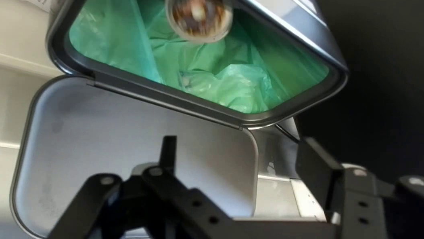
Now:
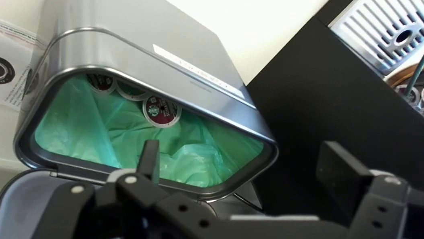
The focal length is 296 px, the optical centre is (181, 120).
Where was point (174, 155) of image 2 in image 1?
[219, 74]
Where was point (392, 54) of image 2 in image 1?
out of view
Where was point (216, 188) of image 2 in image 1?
[261, 115]
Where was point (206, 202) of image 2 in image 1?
[248, 129]
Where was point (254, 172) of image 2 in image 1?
[309, 102]
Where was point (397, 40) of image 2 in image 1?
out of view
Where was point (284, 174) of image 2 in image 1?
[333, 107]
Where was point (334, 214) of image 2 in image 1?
[386, 155]
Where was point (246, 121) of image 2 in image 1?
[319, 40]
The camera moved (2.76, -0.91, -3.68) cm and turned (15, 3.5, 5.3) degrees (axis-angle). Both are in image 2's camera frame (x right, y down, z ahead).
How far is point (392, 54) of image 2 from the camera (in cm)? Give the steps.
Same point in image 1: out of view, so can't triangulate
Depth ≈ 49.4 cm
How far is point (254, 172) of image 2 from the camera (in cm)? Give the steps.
Same point in image 1: (309, 102)
Lens distortion: small
Corrected for the turn = (309, 102) rotated by (-15, -3.5, -5.3) degrees = (291, 169)
Parallax in x = 291 - 254 = 37 px
Pixels from centre = 291 - 181 = 110 px
Depth = (focal length * move right - pixels from centre * move ahead) / parallax = (296 * 2.76 - 110 * (-3.68)) / 37 = (816.96 - (-404.8)) / 37 = 1221.76 / 37 = 33.0 cm
